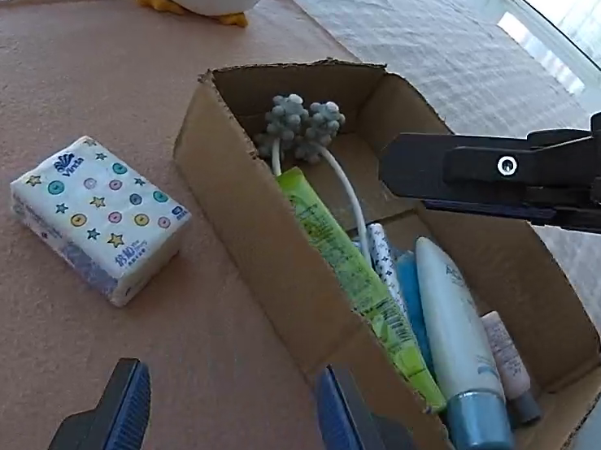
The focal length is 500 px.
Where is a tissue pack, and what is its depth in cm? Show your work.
Pixel: (101, 215)
Edges: (58, 256), (137, 171)
Size in pixels = sqrt((137 - 58)^2 + (256 - 171)^2) = 116 px
Physical size ≈ 5.6 cm
Distance = focal length * physical size / size in pixels = 500 * 5.6 / 116 = 24.1 cm
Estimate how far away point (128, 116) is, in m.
0.308
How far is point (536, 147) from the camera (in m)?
0.110
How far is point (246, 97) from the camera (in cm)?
28.5
